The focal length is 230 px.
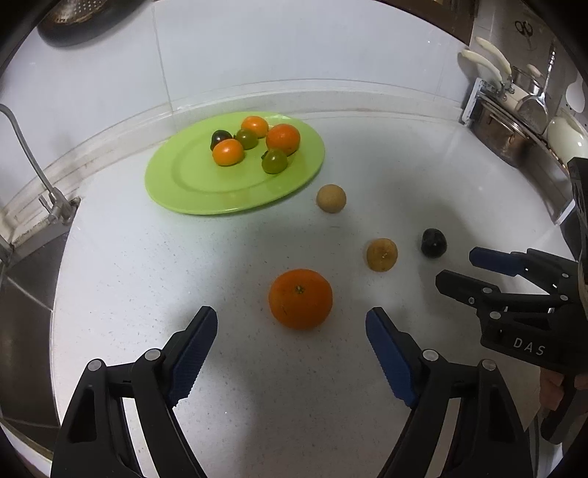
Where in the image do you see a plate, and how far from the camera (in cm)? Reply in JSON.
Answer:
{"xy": [191, 191], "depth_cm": 21.2}

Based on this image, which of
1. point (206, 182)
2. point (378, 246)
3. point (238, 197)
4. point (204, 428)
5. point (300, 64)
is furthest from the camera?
point (300, 64)

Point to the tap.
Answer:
(33, 166)

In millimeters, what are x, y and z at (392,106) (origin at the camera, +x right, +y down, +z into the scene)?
(213, -304, 371)

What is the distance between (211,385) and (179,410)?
3.3 cm

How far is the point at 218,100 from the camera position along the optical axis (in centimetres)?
28.6

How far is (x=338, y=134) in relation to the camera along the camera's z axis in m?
0.301

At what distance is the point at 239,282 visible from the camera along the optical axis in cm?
16.9

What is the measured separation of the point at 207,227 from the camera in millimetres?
198

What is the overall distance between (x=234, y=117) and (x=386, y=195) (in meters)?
0.249

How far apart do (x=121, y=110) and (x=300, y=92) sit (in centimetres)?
29.7

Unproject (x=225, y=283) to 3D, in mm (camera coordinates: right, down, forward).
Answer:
(-51, 26, 168)

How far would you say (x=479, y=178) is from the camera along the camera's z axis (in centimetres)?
27.8

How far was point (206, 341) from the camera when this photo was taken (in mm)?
97

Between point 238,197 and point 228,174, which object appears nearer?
point 238,197

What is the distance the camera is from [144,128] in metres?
0.262

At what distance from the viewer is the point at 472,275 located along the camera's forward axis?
17.4 centimetres

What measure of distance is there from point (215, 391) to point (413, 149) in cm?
39.6

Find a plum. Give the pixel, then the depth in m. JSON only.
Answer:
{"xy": [434, 243], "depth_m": 0.171}
